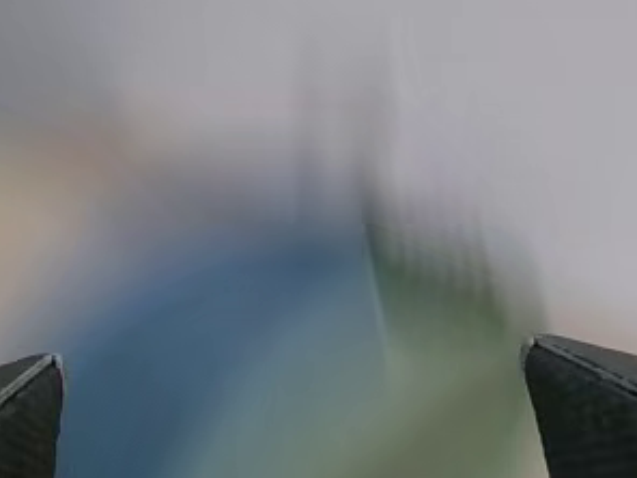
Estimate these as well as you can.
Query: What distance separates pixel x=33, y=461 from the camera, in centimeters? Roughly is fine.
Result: 8 cm.
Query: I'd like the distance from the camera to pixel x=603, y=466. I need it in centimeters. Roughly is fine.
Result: 9 cm.
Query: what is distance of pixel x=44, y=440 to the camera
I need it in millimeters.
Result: 88 mm.
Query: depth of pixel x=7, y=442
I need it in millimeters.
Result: 75 mm.
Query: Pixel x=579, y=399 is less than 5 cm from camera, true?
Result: No.
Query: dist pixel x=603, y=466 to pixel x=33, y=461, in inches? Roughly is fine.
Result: 2 in.
